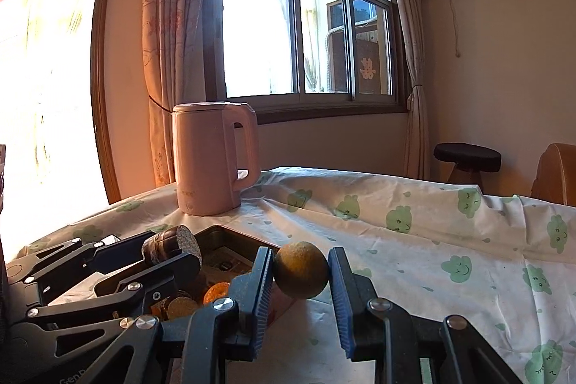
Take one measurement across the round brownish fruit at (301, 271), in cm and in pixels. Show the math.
Actual size ≈ 2.6 cm
Edges: (301, 241), (301, 298)
Apparent size = 298 - 241 = 57 px
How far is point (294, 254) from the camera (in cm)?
11.1
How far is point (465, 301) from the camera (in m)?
0.224
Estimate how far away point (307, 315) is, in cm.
24.4
